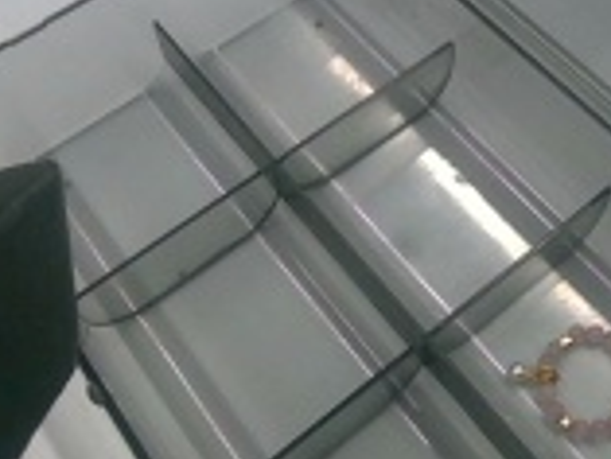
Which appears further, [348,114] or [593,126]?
[348,114]

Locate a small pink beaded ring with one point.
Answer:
[589,379]

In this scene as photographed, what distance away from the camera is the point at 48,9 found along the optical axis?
27.7 cm

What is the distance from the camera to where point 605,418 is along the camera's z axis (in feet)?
0.658

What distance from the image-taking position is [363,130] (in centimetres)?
22.7

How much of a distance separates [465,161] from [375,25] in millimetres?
55

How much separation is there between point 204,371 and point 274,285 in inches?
1.09

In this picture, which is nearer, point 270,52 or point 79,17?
point 79,17

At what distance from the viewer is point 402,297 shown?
217mm

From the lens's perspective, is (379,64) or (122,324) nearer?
(122,324)

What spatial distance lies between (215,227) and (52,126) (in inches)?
2.54

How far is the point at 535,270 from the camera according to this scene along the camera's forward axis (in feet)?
0.679

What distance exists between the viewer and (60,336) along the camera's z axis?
0.089 metres

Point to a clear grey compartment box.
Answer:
(324, 239)

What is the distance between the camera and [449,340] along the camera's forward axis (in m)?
0.200

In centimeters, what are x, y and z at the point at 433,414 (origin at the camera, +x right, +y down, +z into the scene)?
(3.1, 4.3, 20.4)

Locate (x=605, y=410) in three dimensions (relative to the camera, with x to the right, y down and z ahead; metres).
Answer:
(0.072, 0.043, 0.202)

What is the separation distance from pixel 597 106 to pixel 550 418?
0.243ft

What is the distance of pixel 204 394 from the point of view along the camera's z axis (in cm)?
21.5
